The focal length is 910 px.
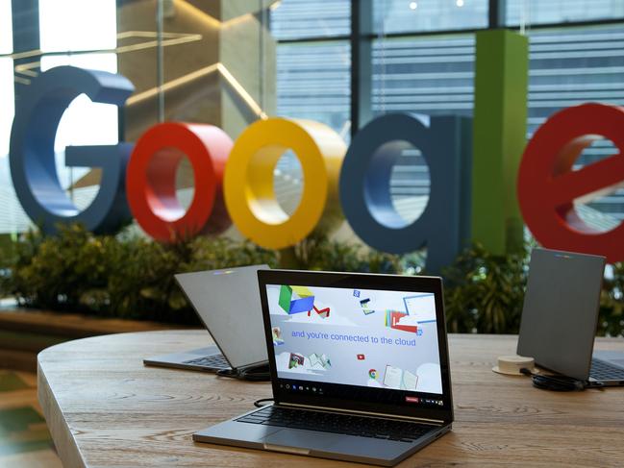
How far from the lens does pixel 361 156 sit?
21.1ft

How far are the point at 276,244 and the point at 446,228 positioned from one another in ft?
4.71

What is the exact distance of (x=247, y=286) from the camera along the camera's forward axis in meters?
2.74

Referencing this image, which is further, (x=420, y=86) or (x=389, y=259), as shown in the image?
(x=420, y=86)

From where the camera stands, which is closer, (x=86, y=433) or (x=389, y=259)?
(x=86, y=433)

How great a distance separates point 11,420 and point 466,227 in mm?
3202

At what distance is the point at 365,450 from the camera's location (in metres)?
1.83

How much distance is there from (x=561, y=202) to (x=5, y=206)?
5.91 metres

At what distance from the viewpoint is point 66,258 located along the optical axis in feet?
24.5

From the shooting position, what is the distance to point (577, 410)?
2.19 m

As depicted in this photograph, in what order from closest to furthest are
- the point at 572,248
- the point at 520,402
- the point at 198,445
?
the point at 198,445, the point at 520,402, the point at 572,248

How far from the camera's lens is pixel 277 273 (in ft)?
7.02

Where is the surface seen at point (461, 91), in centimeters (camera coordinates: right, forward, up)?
(134, 812, 127)

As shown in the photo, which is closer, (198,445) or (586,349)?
(198,445)

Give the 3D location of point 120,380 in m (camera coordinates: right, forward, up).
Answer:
(-0.54, 2.56, -0.41)

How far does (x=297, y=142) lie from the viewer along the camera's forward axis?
266 inches

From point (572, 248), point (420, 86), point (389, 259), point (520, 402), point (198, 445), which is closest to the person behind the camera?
point (198, 445)

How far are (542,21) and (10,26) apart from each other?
5174mm

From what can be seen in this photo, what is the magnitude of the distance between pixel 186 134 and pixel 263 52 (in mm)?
1526

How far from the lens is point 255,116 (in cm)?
841

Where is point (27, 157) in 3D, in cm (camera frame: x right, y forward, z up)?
(-259, 827, 70)

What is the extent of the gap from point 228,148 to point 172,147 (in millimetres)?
458

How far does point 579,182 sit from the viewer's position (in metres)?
5.45
